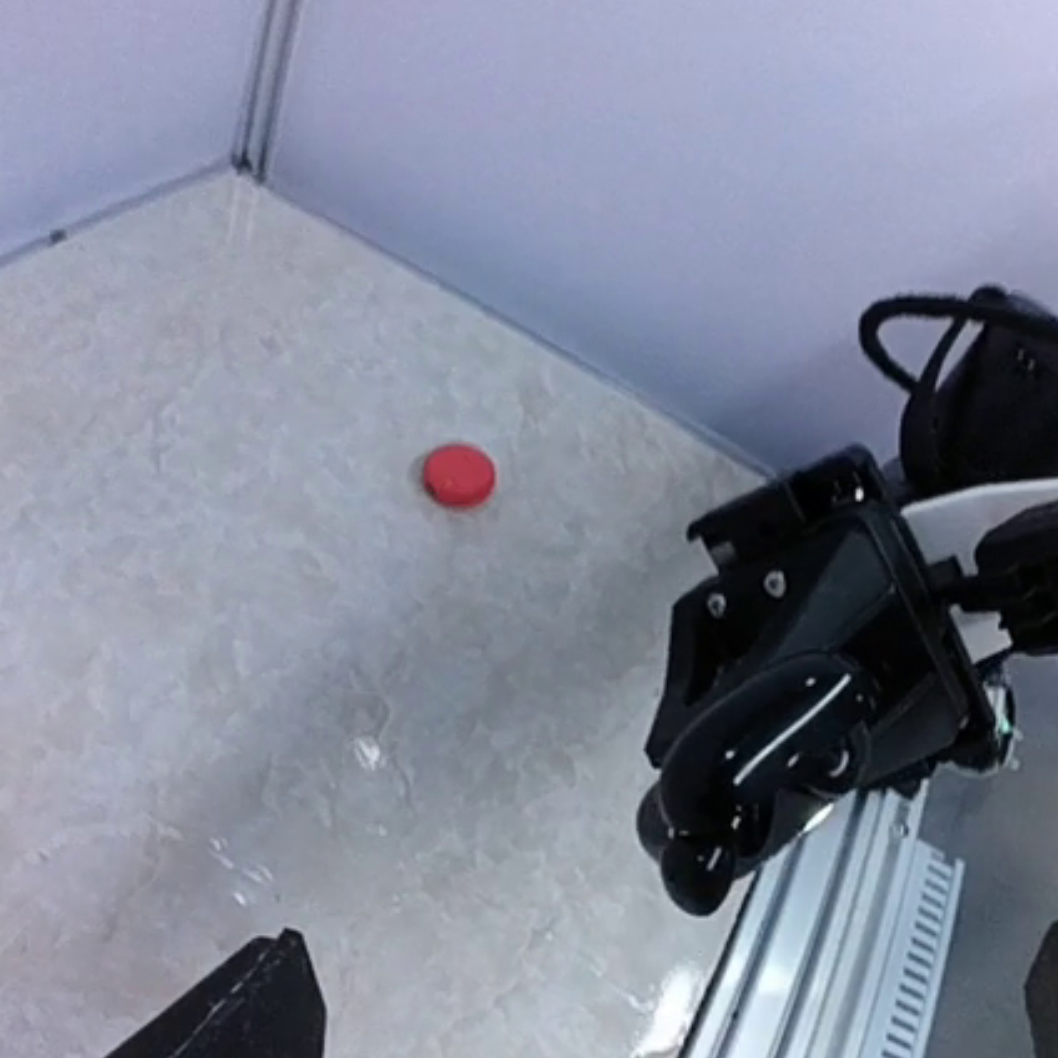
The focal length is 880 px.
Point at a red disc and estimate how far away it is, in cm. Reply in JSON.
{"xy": [462, 477], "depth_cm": 56.0}
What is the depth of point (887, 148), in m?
0.608
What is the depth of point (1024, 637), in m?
0.211
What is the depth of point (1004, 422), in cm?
28.9
